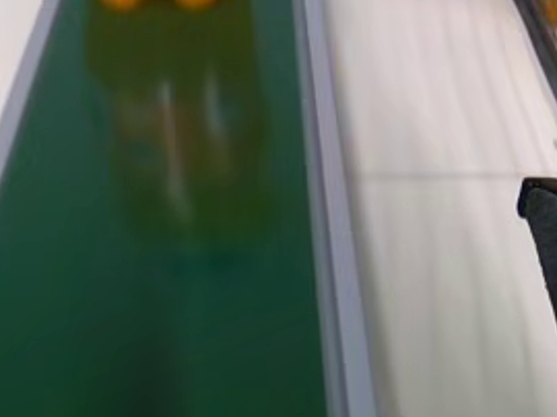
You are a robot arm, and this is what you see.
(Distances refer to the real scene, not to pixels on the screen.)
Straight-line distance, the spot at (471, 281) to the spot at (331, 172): 9.1 cm.
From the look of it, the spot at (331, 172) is 20.9 cm from the camera.
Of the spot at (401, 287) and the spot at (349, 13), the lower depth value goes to the spot at (401, 287).
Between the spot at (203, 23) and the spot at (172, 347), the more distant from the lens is the spot at (203, 23).
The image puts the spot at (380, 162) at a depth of 31.9 cm.
